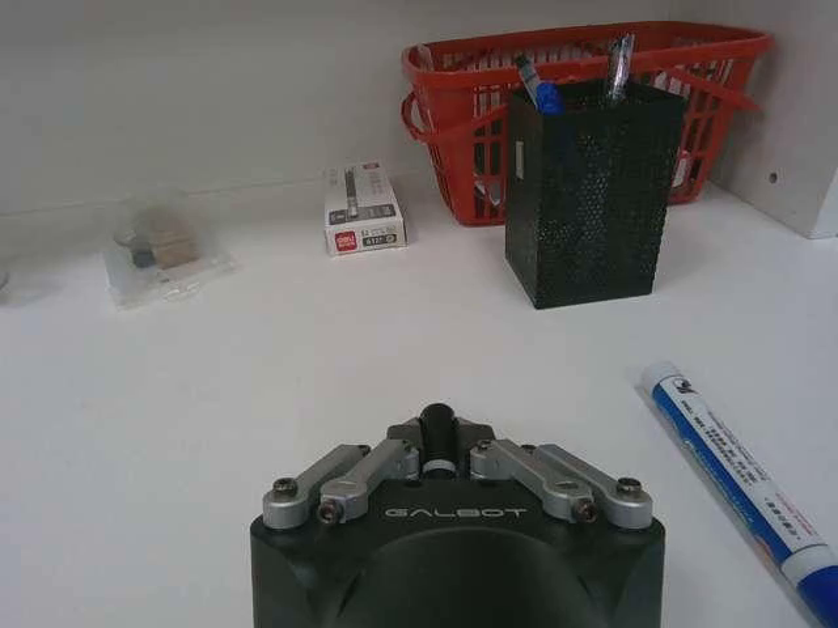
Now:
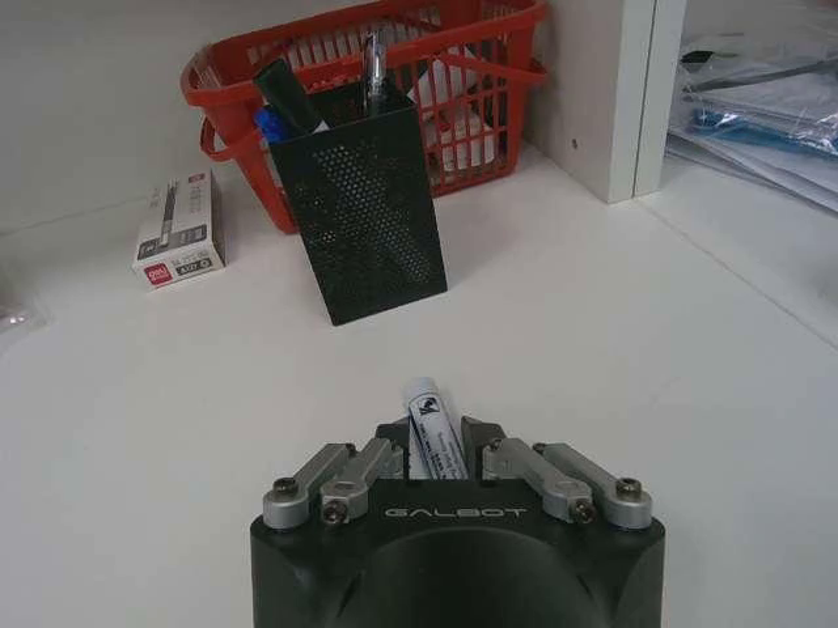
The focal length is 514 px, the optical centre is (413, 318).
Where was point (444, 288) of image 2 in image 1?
[649, 290]
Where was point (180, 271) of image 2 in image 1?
[365, 242]
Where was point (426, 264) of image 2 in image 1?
[643, 262]
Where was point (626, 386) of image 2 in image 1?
out of view
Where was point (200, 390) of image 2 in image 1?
[405, 347]
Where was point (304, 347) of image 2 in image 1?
[506, 324]
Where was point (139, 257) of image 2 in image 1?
[330, 222]
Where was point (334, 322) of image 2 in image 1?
[537, 306]
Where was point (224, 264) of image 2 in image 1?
[406, 243]
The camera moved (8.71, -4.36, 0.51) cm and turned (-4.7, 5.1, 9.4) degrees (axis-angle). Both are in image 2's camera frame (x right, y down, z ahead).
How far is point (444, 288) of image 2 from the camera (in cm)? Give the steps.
In image 1: (649, 290)
Lens distortion: small
With the camera's turn undone = (649, 290) rotated by (4.7, -5.1, -9.4) degrees = (587, 216)
Disparity in x = 587 - 444 = 143 px
Pixels from centre = 587 - 413 = 174 px
Depth = (focal length * move right - pixels from centre * move ahead) / disparity = (514 * 8.71 - 174 * 0.51) / 143 = (4476.94 - 88.74) / 143 = 4388.2 / 143 = 30.7 cm
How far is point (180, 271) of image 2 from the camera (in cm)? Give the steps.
In image 1: (365, 242)
Lens distortion: small
With the camera's turn undone = (365, 242) rotated by (4.7, -5.1, -9.4) degrees = (302, 210)
Disparity in x = 302 - 180 = 122 px
Pixels from centre = 302 - 413 = -111 px
Depth = (focal length * move right - pixels from centre * move ahead) / disparity = (514 * 8.71 - (-111) * 0.51) / 122 = (4476.94 - (-56.61)) / 122 = 4533.55 / 122 = 37.2 cm
